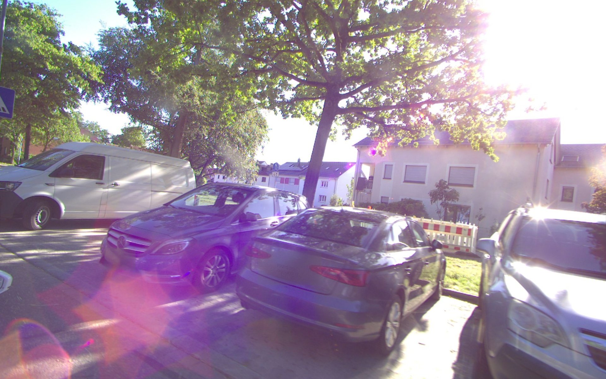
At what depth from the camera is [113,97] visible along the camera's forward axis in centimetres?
2273

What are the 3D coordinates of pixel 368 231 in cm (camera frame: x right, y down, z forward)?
(70, 35, 338)

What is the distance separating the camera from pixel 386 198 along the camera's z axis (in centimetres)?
2848

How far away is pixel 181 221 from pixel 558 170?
1343 inches

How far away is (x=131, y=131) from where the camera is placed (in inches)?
1328

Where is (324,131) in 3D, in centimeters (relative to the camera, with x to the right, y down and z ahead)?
(63, -201, 976)

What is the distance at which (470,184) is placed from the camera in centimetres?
2389

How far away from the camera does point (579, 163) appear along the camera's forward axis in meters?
27.2

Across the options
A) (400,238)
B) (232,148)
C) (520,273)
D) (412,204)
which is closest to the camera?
(520,273)

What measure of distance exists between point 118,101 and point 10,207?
61.1 feet

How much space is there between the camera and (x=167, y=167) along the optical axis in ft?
31.2

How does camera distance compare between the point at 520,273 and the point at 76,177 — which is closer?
the point at 520,273

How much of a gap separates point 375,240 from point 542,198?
2575 centimetres

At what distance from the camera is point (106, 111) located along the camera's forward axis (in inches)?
905

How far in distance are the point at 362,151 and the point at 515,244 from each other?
2781 centimetres

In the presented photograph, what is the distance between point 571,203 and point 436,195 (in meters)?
14.6

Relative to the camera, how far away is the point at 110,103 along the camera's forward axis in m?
22.9

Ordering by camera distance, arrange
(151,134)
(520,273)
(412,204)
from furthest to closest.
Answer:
(151,134) → (412,204) → (520,273)

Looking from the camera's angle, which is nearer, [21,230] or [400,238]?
[400,238]

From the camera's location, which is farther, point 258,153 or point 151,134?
point 151,134

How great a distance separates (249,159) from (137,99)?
1070 cm

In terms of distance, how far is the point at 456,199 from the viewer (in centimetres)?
2324

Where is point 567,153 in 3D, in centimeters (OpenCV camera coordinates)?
(2505, -408, 2961)
